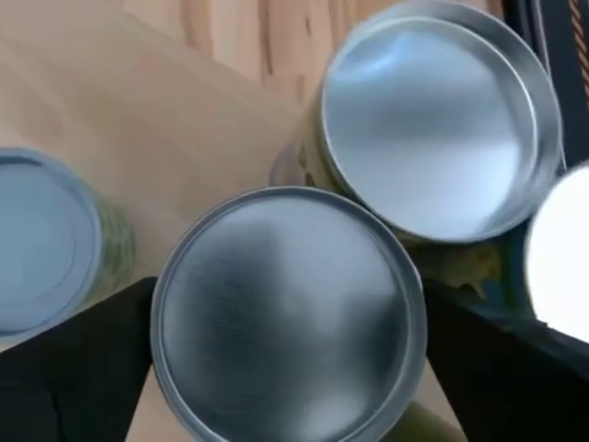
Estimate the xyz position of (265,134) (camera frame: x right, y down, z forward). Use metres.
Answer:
(-0.015, -0.045, 0.207)

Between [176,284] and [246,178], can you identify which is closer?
[176,284]

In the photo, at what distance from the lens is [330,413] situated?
0.299 feet

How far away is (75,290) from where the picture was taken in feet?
0.418

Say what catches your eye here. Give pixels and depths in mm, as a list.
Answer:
- silver-topped can (288, 313): 93 mm

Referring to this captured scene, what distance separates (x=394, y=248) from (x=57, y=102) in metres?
0.180

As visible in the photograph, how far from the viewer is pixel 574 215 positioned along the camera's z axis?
119mm

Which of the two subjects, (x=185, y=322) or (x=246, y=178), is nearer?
(x=185, y=322)

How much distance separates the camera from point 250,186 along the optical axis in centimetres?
20.1

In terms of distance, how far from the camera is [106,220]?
14.0 cm

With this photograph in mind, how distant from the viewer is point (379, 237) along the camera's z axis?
0.321 feet

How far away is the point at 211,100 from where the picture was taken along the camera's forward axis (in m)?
0.204

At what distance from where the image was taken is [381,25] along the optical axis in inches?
4.52

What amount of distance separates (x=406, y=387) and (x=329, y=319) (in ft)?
0.077

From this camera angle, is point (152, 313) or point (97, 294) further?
point (97, 294)

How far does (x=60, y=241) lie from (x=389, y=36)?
123mm

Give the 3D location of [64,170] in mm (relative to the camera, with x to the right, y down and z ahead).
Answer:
(-81, -18, 132)
